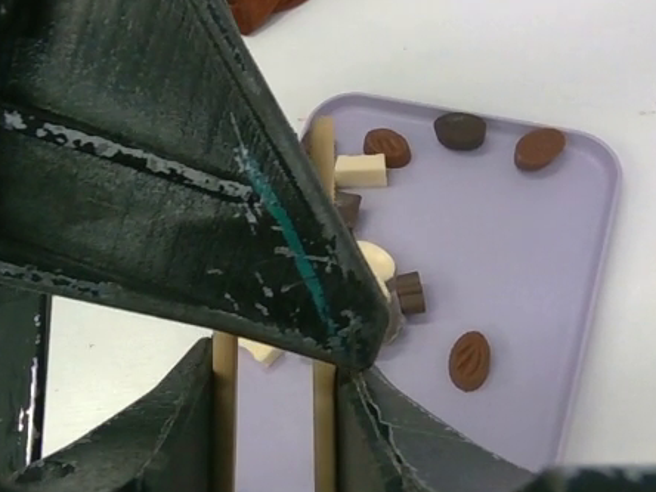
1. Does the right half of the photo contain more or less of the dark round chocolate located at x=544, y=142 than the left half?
More.
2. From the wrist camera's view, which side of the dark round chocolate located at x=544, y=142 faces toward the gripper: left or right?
Left.
